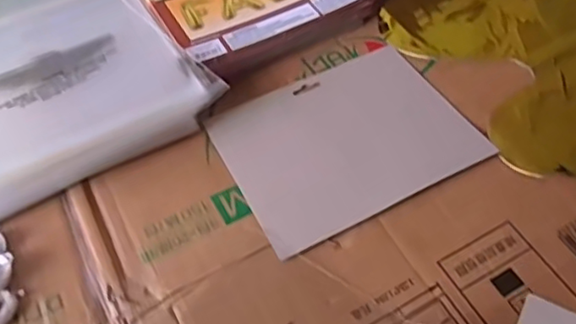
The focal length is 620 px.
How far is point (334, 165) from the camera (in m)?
0.507
